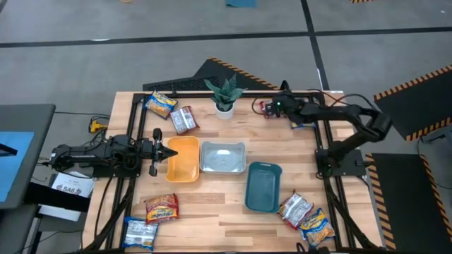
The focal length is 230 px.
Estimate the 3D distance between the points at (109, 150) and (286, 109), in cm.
70.2
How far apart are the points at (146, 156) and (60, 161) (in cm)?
35.0
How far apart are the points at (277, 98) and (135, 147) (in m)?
0.584
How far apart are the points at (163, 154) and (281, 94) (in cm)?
52.1
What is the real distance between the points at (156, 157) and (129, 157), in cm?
10.6
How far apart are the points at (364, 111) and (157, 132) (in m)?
0.736
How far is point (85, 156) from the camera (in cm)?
86.7
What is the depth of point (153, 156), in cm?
85.9
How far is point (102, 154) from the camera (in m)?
0.846
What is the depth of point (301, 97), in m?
1.021
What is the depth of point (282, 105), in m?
0.899
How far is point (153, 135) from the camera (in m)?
0.885
